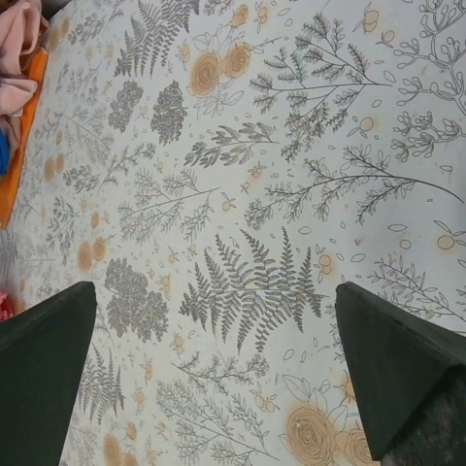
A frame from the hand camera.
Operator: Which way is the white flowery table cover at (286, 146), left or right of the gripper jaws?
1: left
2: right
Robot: 2
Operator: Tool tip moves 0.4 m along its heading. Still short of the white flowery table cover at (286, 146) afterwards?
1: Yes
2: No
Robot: 2
